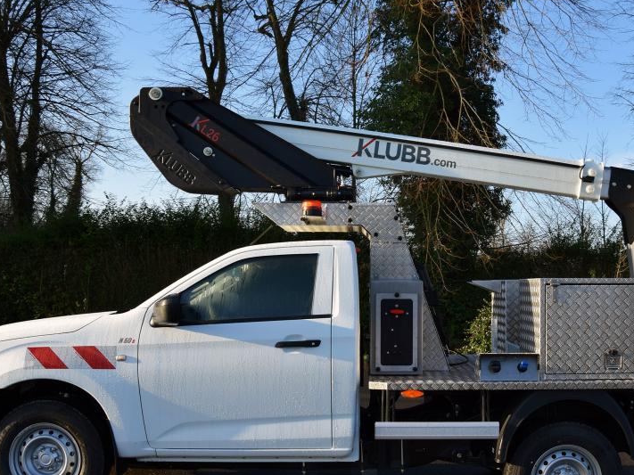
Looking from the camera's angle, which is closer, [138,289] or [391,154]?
[391,154]

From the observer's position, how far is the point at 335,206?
623 centimetres

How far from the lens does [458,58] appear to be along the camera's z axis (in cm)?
1303

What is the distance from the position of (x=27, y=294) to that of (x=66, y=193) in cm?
439

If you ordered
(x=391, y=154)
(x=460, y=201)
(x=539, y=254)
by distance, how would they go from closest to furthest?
(x=391, y=154) < (x=460, y=201) < (x=539, y=254)

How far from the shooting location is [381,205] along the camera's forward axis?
6.18m

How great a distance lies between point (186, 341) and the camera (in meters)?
5.69

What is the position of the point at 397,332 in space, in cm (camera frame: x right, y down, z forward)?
(58, 69, 572)

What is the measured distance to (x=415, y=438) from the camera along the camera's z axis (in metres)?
5.49

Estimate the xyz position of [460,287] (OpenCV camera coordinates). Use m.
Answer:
(2.87, 1.00, 15.77)

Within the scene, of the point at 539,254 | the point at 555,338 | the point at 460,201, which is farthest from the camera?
the point at 539,254

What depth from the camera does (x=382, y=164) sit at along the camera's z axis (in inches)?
262

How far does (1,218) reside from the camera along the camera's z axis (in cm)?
2174

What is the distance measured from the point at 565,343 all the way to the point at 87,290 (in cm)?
1456

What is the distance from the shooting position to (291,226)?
20.8 ft

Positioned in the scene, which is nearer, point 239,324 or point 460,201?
point 239,324

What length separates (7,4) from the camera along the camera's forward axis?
72.0 feet

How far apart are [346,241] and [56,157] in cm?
1832

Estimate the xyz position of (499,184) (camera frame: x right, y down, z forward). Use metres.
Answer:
(1.53, -0.44, 6.60)

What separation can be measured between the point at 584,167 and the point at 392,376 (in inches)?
96.6

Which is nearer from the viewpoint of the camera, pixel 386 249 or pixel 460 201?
pixel 386 249

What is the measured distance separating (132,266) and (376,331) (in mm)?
13385

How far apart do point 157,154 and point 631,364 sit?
4.00 metres
